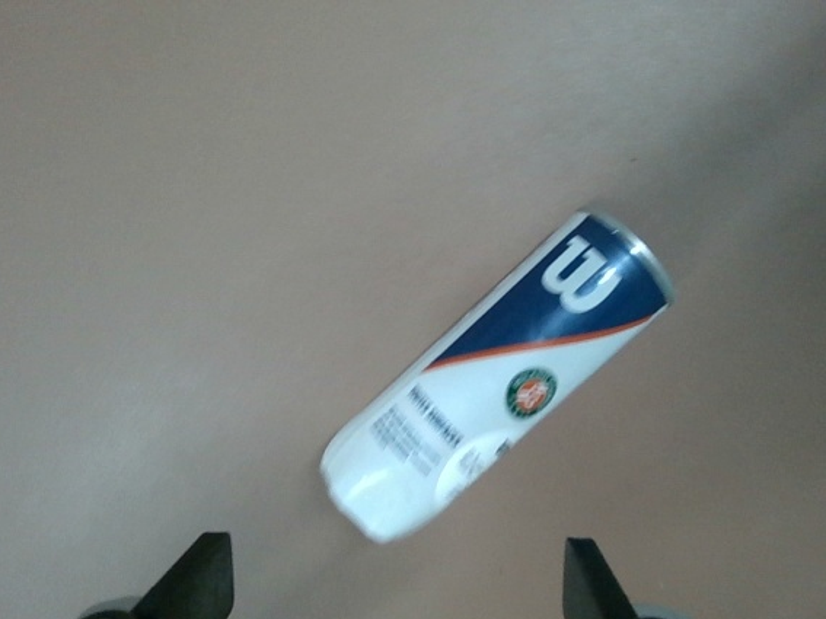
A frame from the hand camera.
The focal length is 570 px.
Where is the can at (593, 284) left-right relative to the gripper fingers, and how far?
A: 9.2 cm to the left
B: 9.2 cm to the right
B
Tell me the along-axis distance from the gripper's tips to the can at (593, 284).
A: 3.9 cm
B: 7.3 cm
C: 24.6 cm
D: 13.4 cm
D
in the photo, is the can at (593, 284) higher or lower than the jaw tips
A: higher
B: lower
A
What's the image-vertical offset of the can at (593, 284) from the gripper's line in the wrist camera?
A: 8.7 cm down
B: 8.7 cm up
B
